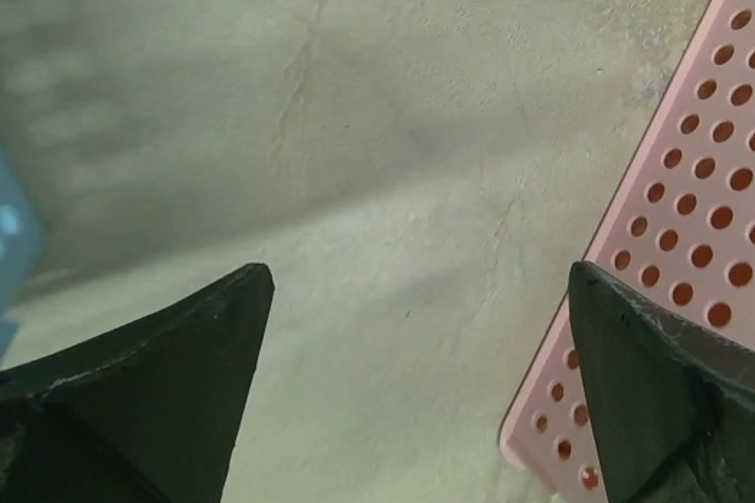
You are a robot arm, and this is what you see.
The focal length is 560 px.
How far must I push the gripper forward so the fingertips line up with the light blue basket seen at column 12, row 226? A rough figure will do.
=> 0.01 meters.
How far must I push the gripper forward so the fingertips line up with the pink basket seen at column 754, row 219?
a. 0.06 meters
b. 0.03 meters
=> b
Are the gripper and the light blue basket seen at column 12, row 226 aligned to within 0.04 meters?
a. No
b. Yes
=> a
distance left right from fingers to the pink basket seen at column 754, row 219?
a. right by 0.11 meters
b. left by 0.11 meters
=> a
